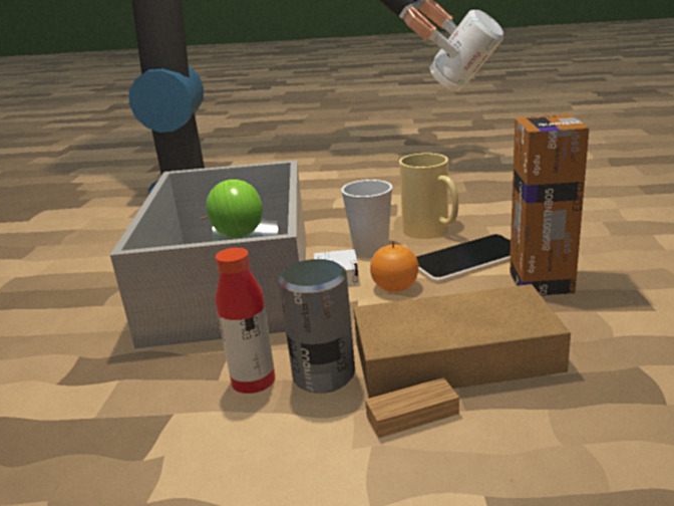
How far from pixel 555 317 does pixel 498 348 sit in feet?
0.249

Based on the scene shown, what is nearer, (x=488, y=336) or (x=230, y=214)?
(x=488, y=336)

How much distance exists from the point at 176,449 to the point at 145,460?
26 mm

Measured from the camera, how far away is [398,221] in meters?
1.025

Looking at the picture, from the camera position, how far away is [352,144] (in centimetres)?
148.4

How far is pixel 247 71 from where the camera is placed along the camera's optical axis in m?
2.653

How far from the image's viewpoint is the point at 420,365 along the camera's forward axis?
23.67 inches

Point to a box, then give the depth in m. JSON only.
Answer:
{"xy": [548, 202], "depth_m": 0.713}

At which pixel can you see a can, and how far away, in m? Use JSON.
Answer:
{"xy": [318, 324], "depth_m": 0.593}

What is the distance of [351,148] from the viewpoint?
145.3cm

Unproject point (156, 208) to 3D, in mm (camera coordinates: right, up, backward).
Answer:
(-243, 61, -866)

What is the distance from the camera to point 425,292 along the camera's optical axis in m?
0.799

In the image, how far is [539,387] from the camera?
0.606 metres

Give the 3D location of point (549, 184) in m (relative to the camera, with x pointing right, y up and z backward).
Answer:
(0.243, 0.079, -0.704)

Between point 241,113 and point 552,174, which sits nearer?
point 552,174

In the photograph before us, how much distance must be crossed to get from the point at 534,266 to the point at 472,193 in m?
0.388

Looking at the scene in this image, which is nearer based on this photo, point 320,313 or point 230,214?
point 320,313

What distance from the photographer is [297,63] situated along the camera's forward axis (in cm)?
276.8

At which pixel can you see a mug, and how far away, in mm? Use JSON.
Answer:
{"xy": [426, 196], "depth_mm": 922}

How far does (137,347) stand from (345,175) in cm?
64.3

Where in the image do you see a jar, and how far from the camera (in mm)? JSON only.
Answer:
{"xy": [470, 52], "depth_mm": 1054}
